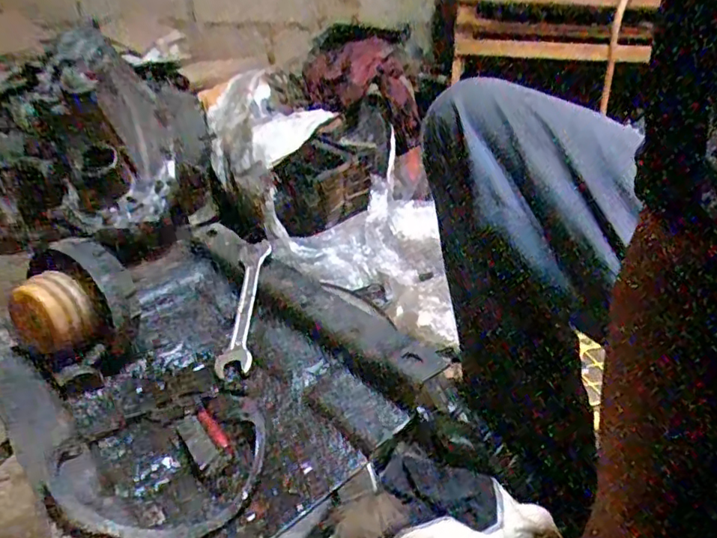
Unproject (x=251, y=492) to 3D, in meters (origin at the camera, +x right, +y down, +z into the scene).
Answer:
(-0.047, 0.097, 0.242)

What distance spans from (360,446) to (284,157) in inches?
38.23

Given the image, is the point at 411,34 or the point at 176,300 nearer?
the point at 176,300

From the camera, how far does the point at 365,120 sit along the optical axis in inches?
52.21

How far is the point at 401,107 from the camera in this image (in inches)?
54.68

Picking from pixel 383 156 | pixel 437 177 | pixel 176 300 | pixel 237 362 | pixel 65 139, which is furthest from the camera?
pixel 383 156

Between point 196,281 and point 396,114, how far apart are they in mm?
1067

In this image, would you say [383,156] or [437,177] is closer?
[437,177]

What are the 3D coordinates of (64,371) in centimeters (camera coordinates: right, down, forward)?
(-15.7, 5.5, 29.6)

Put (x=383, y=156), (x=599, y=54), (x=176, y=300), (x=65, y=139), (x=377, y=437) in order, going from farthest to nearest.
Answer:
1. (x=383, y=156)
2. (x=599, y=54)
3. (x=65, y=139)
4. (x=176, y=300)
5. (x=377, y=437)

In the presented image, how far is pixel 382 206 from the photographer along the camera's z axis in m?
1.108

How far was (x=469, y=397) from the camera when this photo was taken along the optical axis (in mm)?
638

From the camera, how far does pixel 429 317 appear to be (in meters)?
0.940

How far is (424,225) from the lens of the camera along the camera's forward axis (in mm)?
1093

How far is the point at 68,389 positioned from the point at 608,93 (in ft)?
3.943

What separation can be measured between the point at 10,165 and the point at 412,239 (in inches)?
30.43

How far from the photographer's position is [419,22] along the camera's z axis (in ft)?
4.687

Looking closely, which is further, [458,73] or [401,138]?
[401,138]

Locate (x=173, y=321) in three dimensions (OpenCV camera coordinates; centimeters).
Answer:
(-11.9, 3.3, 35.7)

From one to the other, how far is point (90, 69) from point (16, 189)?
283mm

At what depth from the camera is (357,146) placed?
131.6 centimetres

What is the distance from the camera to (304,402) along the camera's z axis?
28.8 cm

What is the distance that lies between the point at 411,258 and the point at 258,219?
0.357 metres
